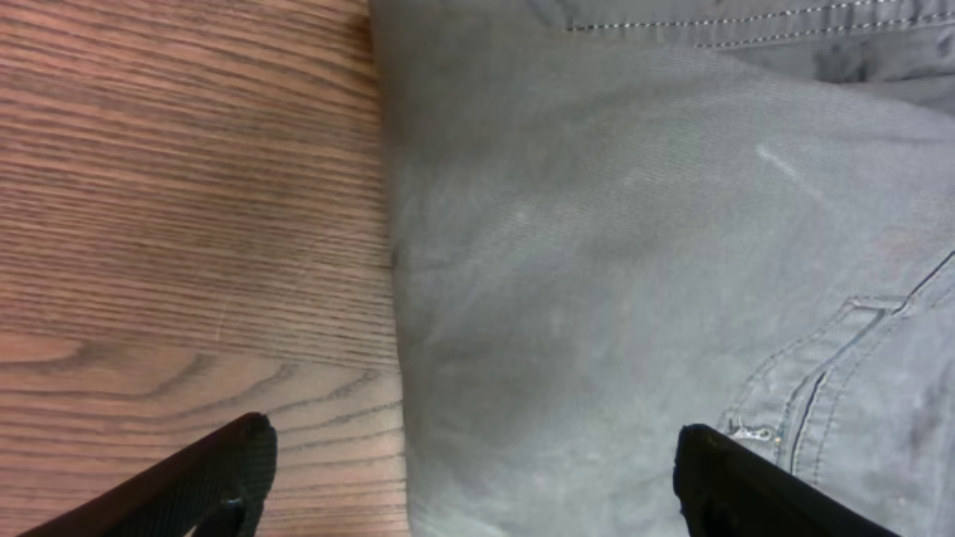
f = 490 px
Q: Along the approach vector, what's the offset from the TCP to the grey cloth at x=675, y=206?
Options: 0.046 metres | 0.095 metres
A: 0.095 metres
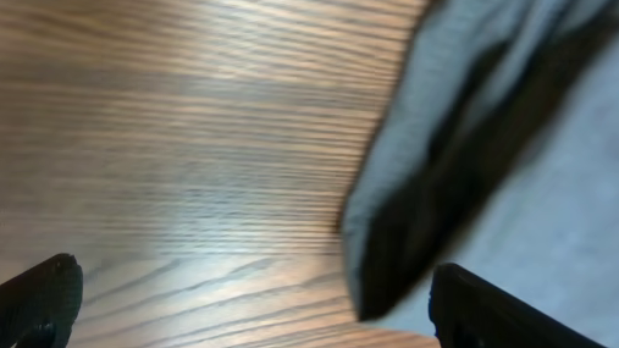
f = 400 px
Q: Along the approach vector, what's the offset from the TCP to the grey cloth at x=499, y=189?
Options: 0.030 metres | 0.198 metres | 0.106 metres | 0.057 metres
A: 0.106 metres
